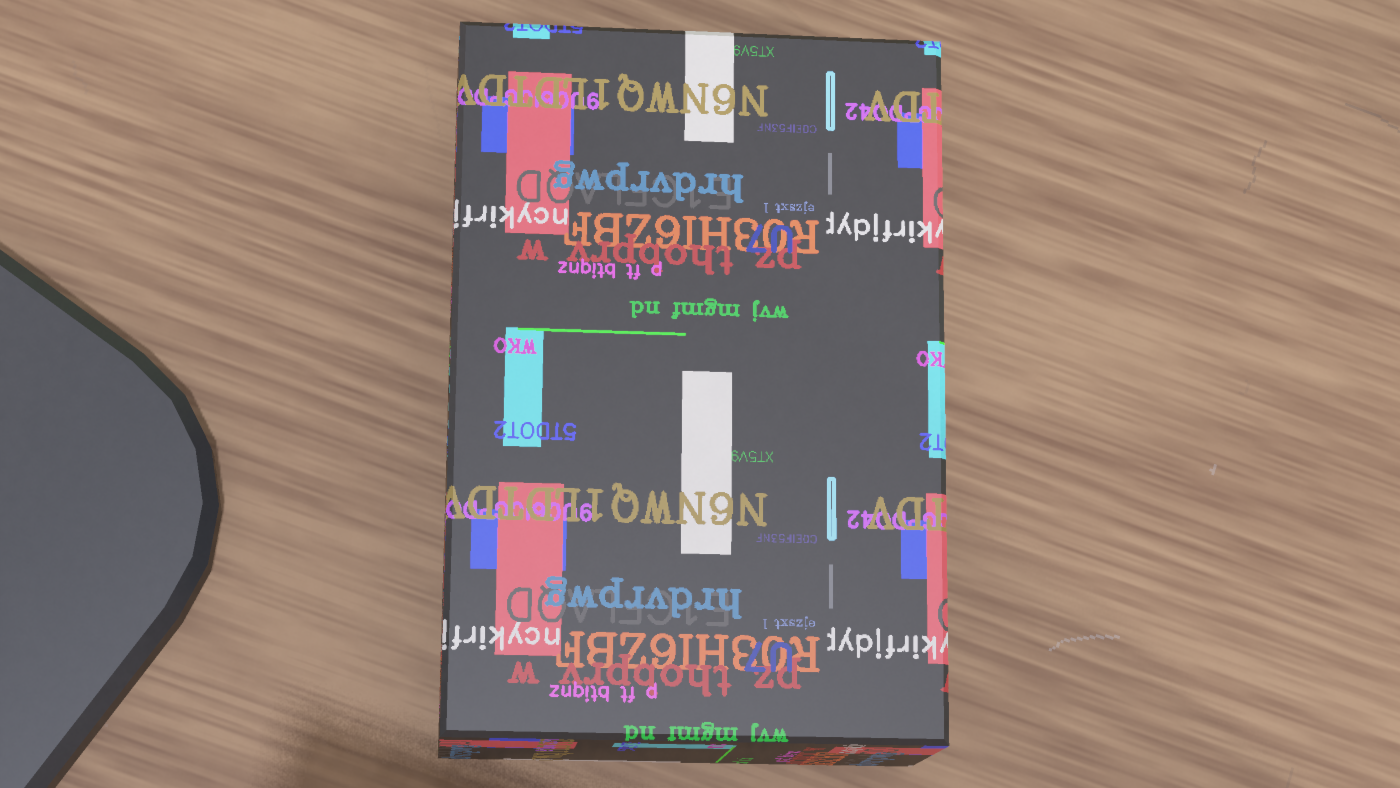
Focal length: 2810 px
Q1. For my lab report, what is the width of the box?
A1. I'd estimate 64 millimetres.

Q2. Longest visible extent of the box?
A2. It's about 96 millimetres long.

